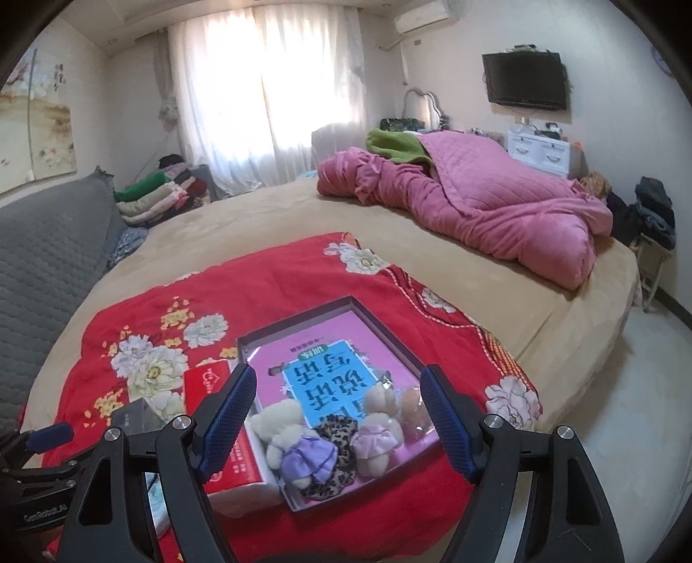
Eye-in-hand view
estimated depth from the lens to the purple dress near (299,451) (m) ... 0.23
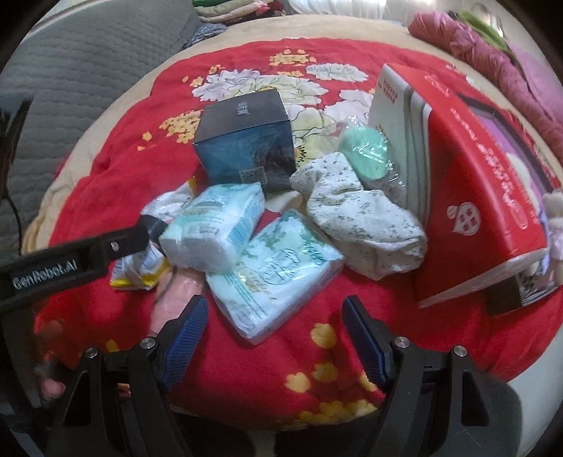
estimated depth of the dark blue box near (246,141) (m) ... 0.14
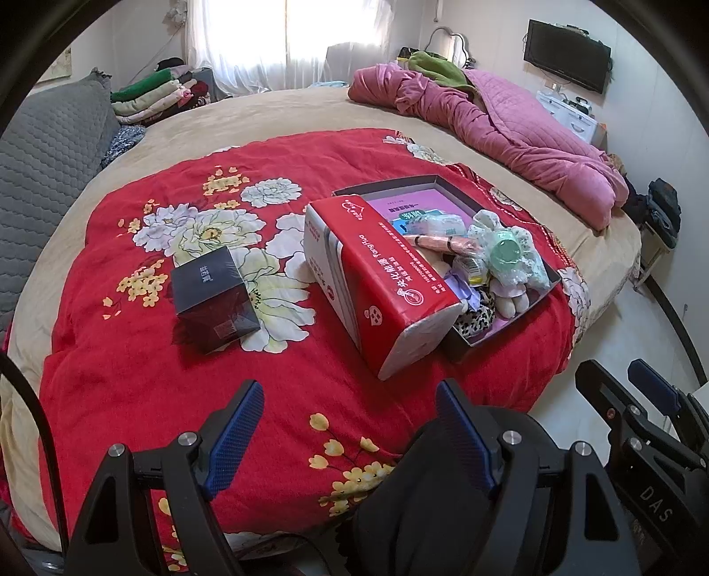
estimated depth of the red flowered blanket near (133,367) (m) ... 0.23
